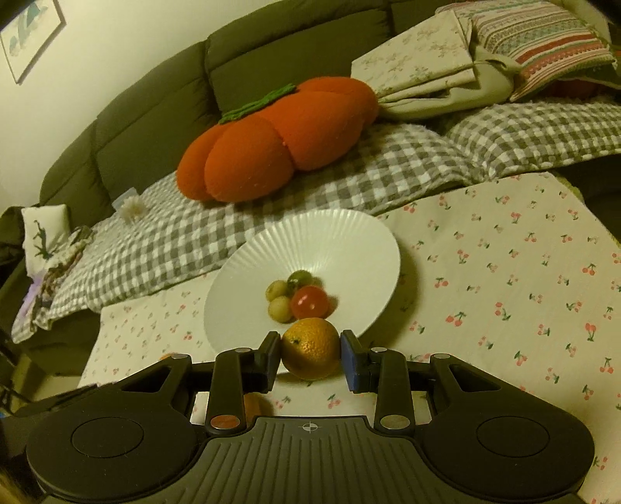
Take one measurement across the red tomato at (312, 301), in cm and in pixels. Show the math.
True span: about 3.6 cm
Endpoints: (290, 303), (328, 300)
Span in the image = sqrt((328 - 290)^2 + (303 - 300)^2) = 38 px
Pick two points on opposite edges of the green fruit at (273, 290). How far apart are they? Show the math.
True span: about 2.6 cm
Endpoints: (265, 294), (287, 284)
Span in the image = sqrt((287 - 265)^2 + (294 - 284)^2) = 24 px
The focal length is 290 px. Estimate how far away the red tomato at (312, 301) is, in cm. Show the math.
Depth = focal length * true span / span in the image = 290 * 3.6 / 38 = 27.5 cm
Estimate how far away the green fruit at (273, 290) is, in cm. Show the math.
Depth = focal length * true span / span in the image = 290 * 2.6 / 24 = 31.4 cm
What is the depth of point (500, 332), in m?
0.194
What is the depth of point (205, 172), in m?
0.370
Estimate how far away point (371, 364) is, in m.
0.099
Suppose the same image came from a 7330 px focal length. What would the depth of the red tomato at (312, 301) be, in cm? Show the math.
Depth = focal length * true span / span in the image = 7330 * 3.6 / 38 = 694.4 cm
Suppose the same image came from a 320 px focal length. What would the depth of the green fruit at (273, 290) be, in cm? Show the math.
Depth = focal length * true span / span in the image = 320 * 2.6 / 24 = 34.7 cm
